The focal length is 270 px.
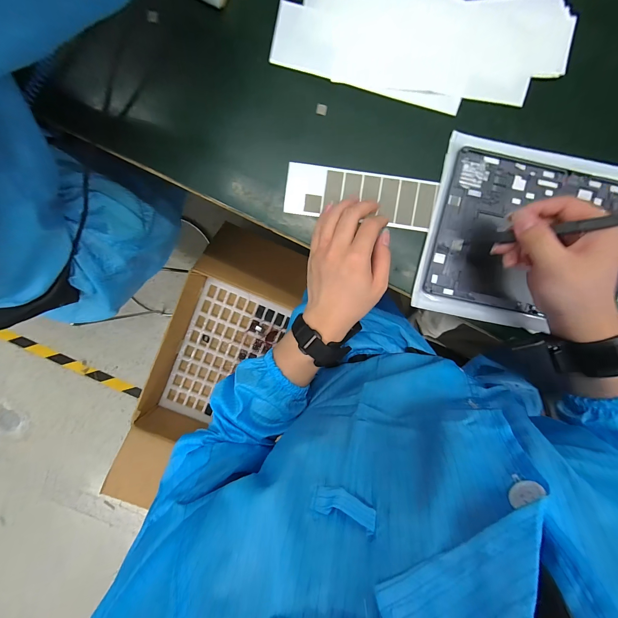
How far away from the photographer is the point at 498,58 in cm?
30.9

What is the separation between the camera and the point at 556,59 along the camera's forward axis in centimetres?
30.1

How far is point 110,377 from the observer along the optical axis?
1.07m

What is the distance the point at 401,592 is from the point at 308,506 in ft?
0.19

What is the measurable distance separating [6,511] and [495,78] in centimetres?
194.9

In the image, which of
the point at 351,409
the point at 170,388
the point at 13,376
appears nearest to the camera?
the point at 351,409

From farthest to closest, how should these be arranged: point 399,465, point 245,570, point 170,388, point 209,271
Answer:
point 170,388 → point 209,271 → point 399,465 → point 245,570

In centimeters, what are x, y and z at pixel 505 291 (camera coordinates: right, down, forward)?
(24.4, -2.2, 33.9)

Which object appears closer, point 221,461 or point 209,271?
point 221,461

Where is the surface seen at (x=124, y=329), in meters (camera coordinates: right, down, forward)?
(-0.703, 0.077, 1.040)

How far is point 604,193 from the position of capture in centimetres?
31.9

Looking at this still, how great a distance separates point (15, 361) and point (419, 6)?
1.56 meters

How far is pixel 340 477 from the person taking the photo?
0.18 m

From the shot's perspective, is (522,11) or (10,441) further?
(10,441)

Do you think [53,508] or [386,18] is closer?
[386,18]

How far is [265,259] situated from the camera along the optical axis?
77.4 centimetres

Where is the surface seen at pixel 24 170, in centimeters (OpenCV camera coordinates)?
(-28.1, -13.7, 27.1)

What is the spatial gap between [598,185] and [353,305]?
321mm

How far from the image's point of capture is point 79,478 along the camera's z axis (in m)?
1.09

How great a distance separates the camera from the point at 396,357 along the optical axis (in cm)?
36.6

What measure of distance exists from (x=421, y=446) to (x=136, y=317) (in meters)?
1.12

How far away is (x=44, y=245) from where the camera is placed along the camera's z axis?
0.33 meters

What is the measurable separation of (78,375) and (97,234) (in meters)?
0.92
